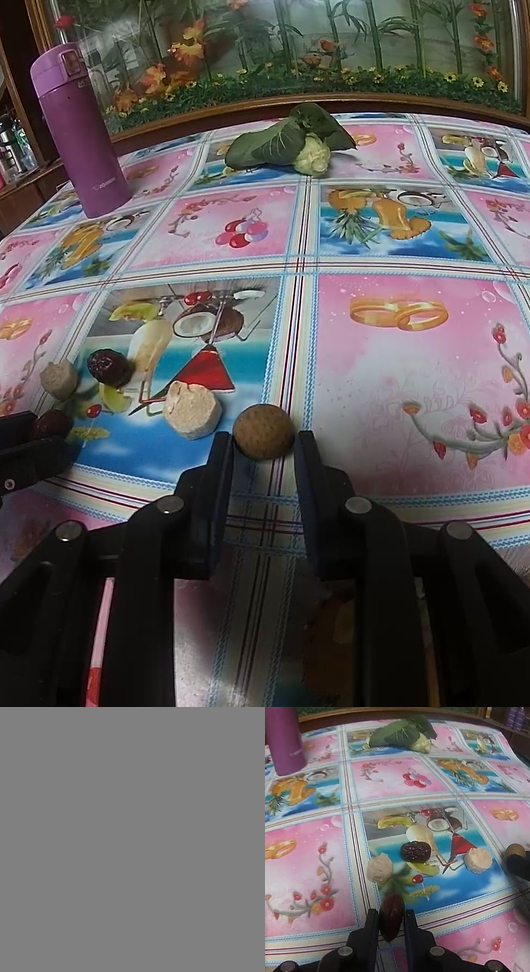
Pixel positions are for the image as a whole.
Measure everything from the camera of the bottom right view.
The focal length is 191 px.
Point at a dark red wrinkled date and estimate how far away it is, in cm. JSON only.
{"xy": [392, 917], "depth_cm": 12.0}
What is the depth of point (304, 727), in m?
0.821
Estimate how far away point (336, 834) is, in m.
0.190
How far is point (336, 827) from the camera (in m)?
0.196
